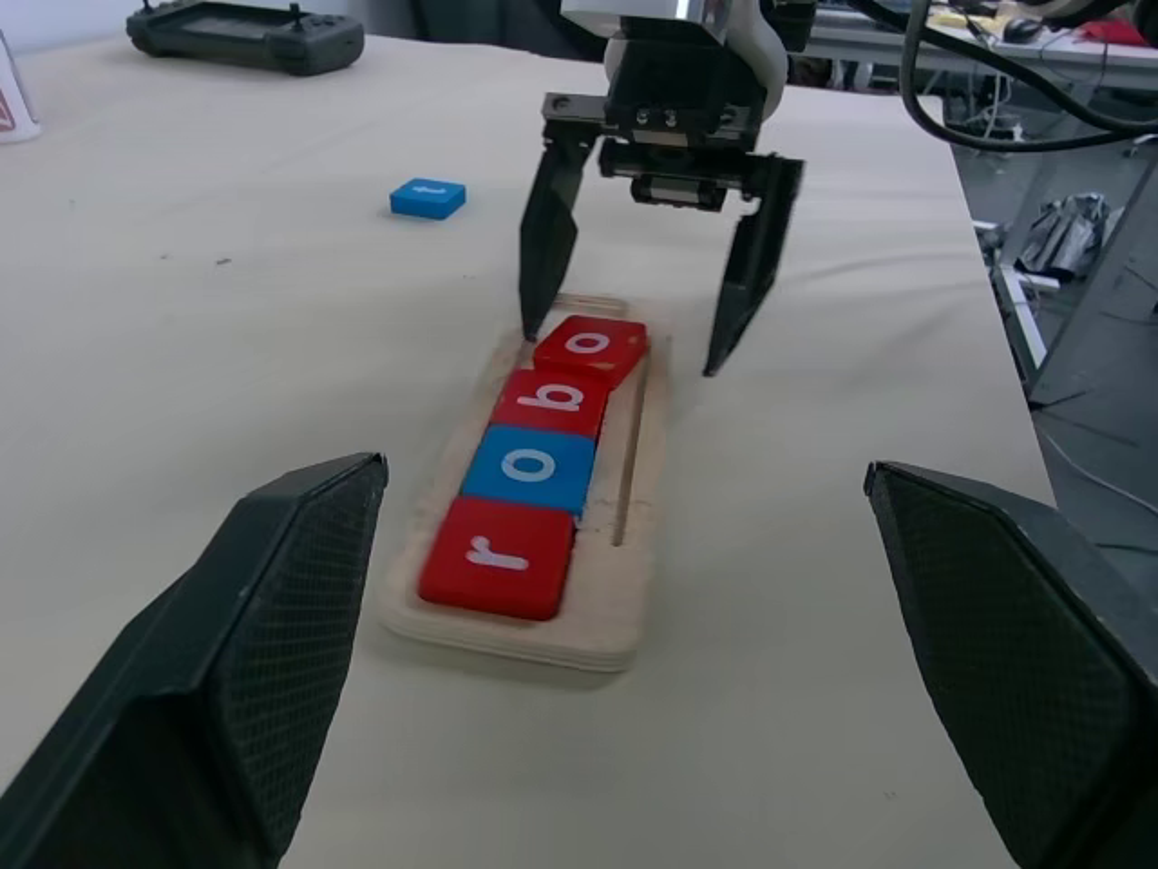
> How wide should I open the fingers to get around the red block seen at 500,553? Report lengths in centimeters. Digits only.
3.4
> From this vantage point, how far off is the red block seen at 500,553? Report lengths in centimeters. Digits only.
17.7
